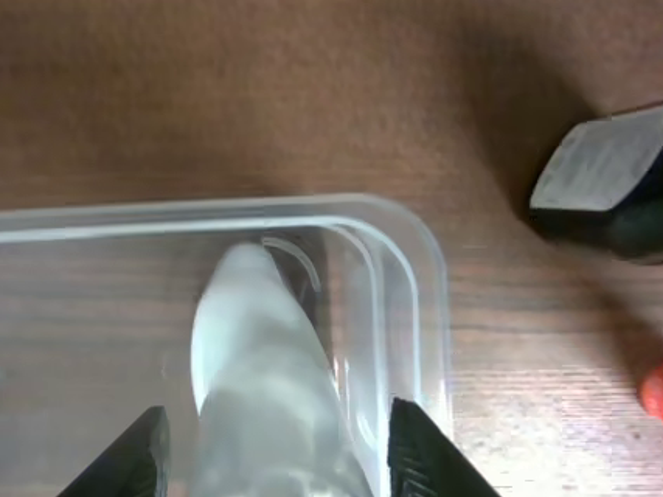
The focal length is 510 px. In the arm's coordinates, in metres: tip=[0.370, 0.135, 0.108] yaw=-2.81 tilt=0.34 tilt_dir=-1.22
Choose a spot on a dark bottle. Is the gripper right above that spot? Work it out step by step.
Dark bottle: at (648, 184)
Spot straight below the gripper: (262, 307)
Error right in the image ≈ 0.108 m
Error up in the image ≈ 0.050 m
Image right, in the arm's axes = (cos(yaw), sin(yaw)) = (cos(-2.81), sin(-2.81)) = (-0.946, -0.326)
Image up, in the arm's axes = (-sin(yaw), cos(yaw)) = (0.326, -0.946)
Move = error right · image right + error up · image up = 0.108 · (-0.946, -0.326) + 0.050 · (0.326, -0.946) = (-0.086, -0.083) m
Target = tip + move = (0.370, 0.135) + (-0.086, -0.083) = (0.284, 0.052) m
Distance to move = √((-0.086)² + (-0.083)²) = 0.120 m
Lined up (within 0.02 m)? 0.120 ≥ 0.02, so no
